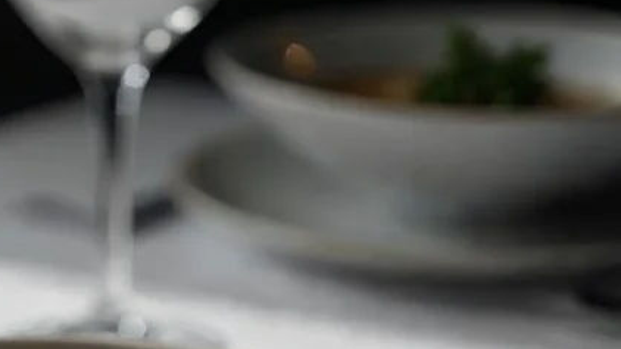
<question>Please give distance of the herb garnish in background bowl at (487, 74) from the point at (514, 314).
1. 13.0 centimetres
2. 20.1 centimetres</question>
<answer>1.</answer>
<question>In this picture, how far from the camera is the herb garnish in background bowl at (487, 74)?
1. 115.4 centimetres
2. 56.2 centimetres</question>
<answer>1.</answer>
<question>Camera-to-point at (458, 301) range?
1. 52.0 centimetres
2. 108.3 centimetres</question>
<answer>2.</answer>
